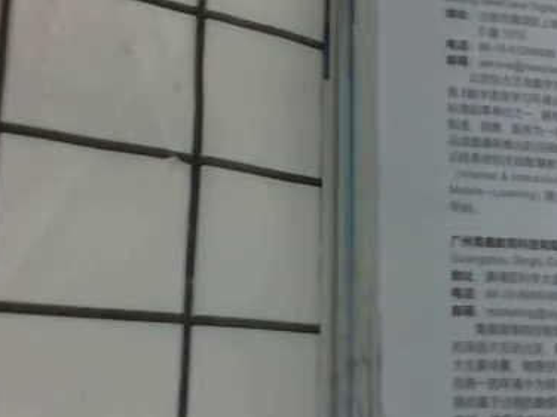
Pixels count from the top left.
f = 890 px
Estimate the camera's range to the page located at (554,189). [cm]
31.4 centimeters

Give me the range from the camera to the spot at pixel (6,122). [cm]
22.5 centimeters

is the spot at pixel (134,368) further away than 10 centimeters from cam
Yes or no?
yes

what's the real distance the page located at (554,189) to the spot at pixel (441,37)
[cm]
6.6 centimeters

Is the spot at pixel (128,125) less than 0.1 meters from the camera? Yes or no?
no

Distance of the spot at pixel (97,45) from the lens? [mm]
243 millimeters

